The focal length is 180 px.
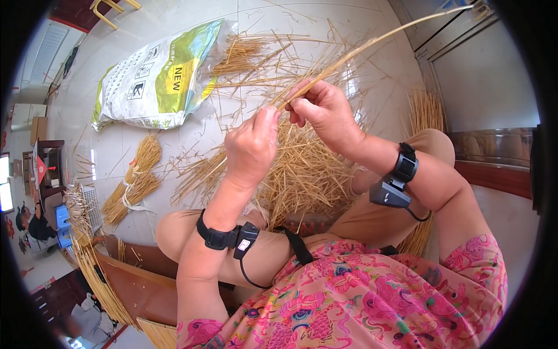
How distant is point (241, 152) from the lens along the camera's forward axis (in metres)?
0.232

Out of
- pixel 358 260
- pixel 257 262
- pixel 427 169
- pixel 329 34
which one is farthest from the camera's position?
pixel 329 34

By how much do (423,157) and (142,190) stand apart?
0.997 meters

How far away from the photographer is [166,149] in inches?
29.13

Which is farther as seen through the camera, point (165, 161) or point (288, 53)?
point (165, 161)

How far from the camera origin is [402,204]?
21.7cm

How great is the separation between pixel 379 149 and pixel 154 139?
0.854 m

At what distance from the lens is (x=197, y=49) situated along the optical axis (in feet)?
1.823

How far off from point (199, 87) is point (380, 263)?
2.590 ft

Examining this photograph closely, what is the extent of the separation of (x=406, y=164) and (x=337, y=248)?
24.2 cm

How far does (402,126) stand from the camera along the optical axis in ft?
2.018

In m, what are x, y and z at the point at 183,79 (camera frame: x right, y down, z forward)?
(-0.375, -0.381, 0.613)

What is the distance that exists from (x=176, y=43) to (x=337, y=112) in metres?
0.803

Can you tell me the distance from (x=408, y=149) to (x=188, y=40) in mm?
842

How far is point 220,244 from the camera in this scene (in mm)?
261

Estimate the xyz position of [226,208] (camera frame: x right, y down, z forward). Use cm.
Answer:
(-7.0, 5.8, 26.1)

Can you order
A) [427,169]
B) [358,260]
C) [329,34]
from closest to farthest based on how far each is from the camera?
[427,169] → [358,260] → [329,34]

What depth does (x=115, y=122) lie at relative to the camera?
76.1 centimetres

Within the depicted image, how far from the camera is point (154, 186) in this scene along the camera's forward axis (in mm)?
716

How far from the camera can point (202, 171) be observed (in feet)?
2.366

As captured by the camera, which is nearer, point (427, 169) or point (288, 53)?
point (427, 169)

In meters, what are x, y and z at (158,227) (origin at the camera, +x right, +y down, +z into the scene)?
(-0.246, 0.124, 0.312)

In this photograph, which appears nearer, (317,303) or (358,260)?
(317,303)
